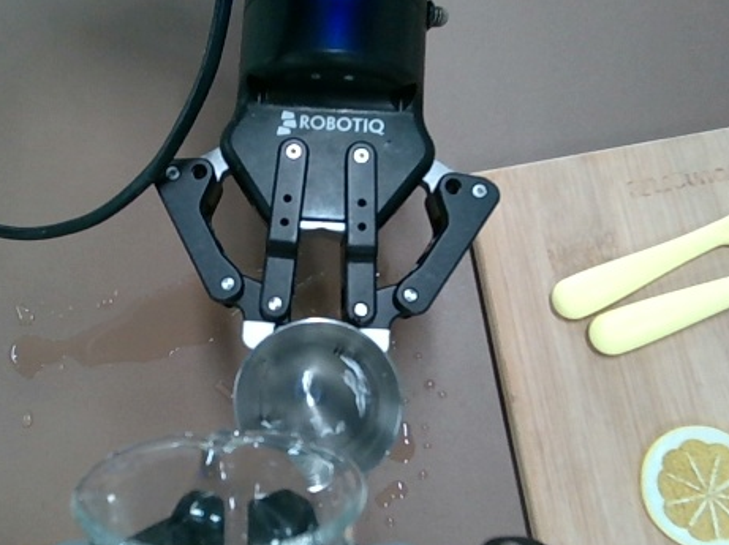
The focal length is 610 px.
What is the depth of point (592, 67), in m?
0.367
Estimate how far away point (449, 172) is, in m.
0.219
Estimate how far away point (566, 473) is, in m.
0.307
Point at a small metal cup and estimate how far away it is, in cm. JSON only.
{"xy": [318, 379], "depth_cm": 19.2}
